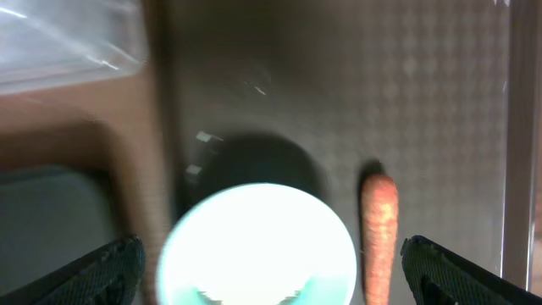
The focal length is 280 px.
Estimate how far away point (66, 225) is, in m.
0.19
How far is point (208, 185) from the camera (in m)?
0.21
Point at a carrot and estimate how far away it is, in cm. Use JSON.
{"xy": [378, 189], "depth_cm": 20.3}
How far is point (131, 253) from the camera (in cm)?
9.0
